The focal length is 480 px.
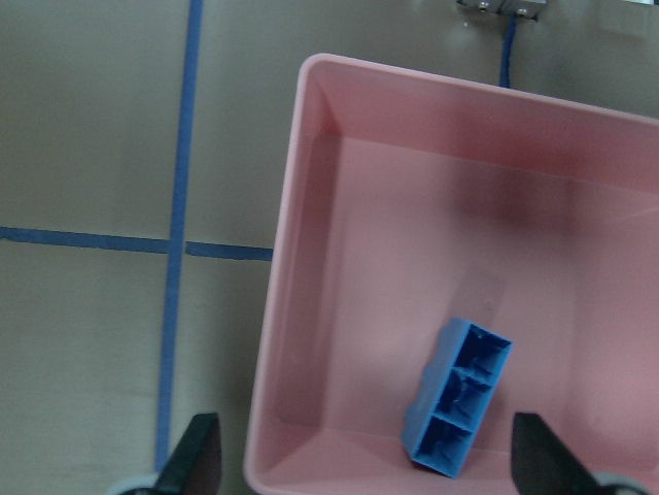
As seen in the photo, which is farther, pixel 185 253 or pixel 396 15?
pixel 396 15

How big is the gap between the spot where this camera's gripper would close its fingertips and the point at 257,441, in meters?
0.114

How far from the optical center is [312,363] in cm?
35.3

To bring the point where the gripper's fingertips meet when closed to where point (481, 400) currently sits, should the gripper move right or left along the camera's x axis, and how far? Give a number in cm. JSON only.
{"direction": "right", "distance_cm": 8.4}

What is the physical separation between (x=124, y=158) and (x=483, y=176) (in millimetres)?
275

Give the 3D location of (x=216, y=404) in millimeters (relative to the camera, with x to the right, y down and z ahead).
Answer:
(-84, 113, 348)

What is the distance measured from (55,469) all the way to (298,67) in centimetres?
34.4

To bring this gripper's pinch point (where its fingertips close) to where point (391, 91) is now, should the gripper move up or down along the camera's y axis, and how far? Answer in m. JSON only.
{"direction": "up", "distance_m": 0.154}

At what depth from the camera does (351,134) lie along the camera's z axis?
362mm

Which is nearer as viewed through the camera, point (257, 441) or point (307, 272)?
point (257, 441)

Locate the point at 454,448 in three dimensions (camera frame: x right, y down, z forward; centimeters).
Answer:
(8.0, 12.9, 31.1)

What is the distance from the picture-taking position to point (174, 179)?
35.7 centimetres

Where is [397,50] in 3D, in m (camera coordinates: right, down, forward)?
(0.052, -0.158, 0.379)

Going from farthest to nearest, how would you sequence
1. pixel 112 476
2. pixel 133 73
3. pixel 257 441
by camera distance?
pixel 133 73 → pixel 112 476 → pixel 257 441

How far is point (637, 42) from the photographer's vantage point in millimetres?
397

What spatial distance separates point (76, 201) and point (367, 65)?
0.234 meters

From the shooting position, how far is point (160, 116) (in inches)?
14.19

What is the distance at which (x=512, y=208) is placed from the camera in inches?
14.74

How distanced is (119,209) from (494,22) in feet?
1.083

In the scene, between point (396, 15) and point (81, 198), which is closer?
point (81, 198)

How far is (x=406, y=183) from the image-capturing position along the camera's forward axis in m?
0.369

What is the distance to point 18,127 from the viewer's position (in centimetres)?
35.2

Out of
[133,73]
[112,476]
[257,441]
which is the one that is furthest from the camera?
[133,73]

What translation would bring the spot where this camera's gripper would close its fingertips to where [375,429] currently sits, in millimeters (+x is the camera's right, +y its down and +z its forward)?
(20, 76, 194)

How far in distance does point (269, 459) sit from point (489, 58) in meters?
0.338

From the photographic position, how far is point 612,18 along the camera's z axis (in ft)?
1.301

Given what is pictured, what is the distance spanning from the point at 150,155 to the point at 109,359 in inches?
6.00
